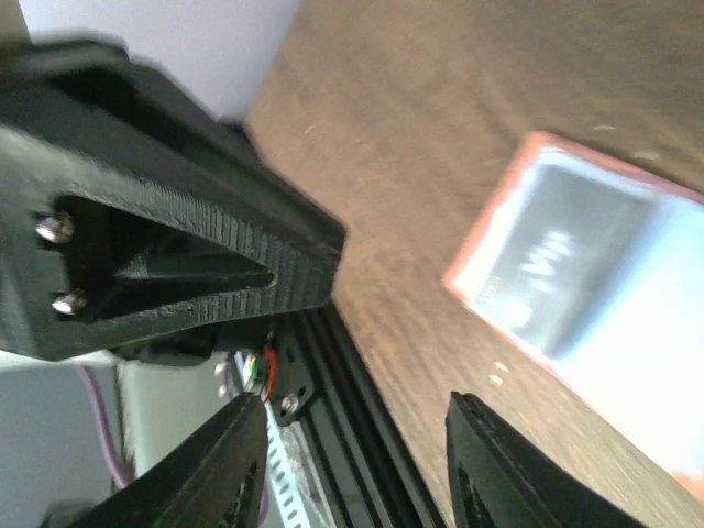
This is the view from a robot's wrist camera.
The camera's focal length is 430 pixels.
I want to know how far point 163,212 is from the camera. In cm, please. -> about 9.3 centimetres
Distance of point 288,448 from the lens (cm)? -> about 38.4 centimetres
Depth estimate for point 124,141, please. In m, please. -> about 0.091 metres
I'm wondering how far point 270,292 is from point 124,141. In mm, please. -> about 48 millimetres
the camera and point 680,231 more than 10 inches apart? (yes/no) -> no
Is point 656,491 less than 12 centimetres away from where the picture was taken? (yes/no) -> no
